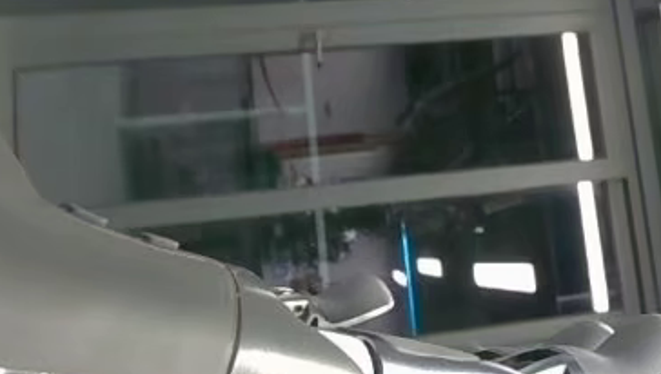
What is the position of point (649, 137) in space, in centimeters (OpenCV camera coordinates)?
(128.2, -19.4, 308.8)

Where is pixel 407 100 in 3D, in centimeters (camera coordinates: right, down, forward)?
(32.4, -35.8, 333.9)

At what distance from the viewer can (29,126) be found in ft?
11.119

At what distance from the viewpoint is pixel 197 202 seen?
329.6 cm

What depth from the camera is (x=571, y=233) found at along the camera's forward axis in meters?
3.160

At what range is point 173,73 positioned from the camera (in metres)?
3.422

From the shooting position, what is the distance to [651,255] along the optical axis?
3.003 meters

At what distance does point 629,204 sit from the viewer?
10.039ft

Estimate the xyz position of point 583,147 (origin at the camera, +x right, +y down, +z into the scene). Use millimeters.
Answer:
(1034, -154, 3181)

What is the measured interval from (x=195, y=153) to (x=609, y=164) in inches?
65.42

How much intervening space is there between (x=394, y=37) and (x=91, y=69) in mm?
1222

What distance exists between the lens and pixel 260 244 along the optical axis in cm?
329.3

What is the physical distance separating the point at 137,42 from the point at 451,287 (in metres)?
1.584

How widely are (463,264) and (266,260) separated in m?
0.773

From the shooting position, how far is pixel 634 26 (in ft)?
10.407

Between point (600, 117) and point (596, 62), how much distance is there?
23.2 centimetres

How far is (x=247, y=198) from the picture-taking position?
3282 millimetres

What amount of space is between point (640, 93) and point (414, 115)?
0.935 m
